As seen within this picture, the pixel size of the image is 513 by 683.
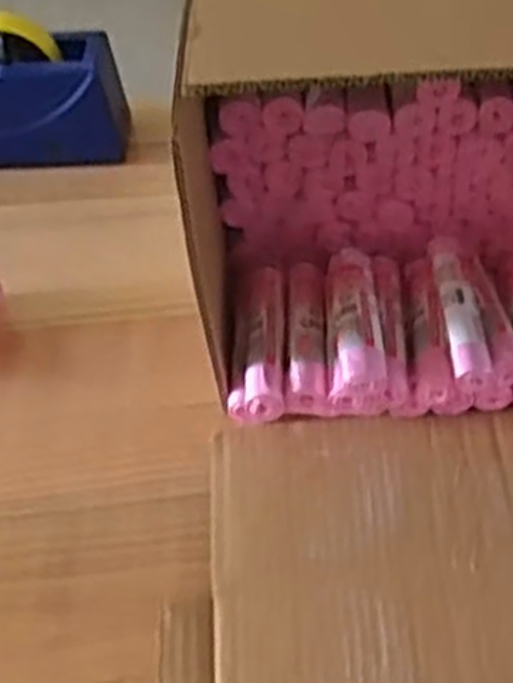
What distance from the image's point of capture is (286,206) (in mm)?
718

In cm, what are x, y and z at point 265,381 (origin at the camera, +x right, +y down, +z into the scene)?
(0.6, 2.8, 66.2)

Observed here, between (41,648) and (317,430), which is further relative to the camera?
(317,430)

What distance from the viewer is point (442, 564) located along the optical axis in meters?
0.610

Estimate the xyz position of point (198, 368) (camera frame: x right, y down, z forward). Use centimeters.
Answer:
(-4.2, 2.1, 72.2)

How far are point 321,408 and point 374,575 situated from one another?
123 millimetres

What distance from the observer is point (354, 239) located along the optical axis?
2.371 ft

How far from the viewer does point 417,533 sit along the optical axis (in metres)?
0.625

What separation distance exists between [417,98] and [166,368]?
0.857 ft

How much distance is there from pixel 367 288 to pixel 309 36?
20.2 centimetres

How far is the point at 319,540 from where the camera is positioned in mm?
631

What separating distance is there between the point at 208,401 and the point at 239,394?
2.9 centimetres

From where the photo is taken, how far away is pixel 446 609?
23.26 inches

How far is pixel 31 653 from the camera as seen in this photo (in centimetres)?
62.0

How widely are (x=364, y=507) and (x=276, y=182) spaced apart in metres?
0.241

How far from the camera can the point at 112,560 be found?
64.9 centimetres

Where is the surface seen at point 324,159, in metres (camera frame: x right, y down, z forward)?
(0.049, -0.126, 0.683)

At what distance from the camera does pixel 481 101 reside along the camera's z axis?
646mm

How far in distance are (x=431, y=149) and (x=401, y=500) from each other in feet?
0.797
